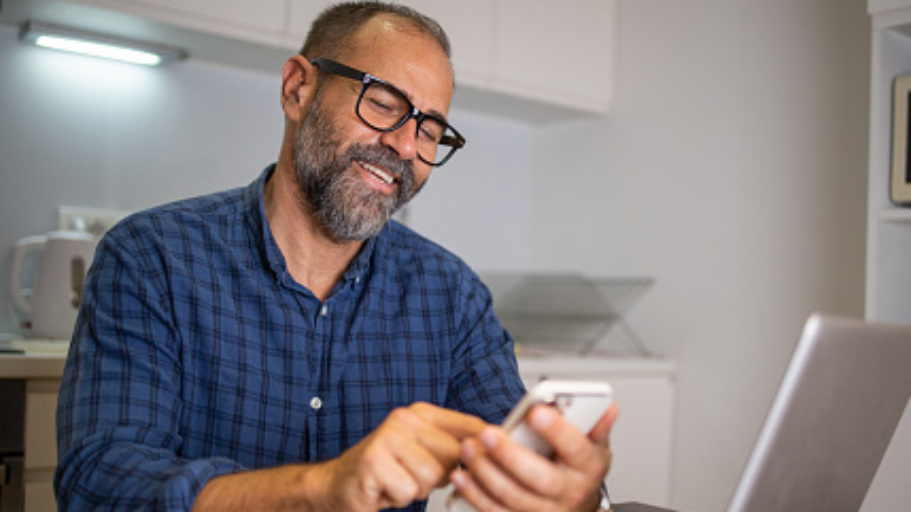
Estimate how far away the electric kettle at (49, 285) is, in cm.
223.2
